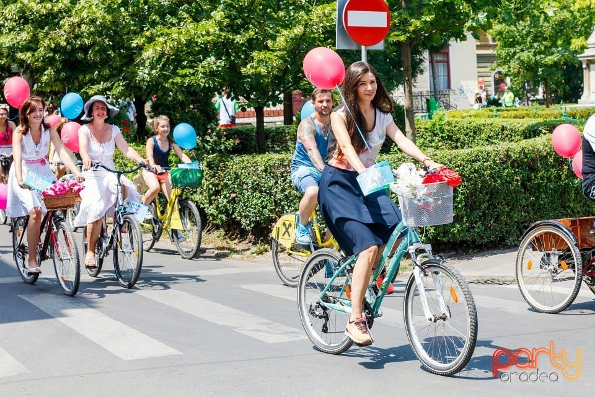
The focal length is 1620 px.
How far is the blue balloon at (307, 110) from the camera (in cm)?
1785.6
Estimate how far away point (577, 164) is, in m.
15.114
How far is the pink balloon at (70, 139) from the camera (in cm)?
1873.7
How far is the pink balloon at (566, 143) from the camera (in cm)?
1548.5
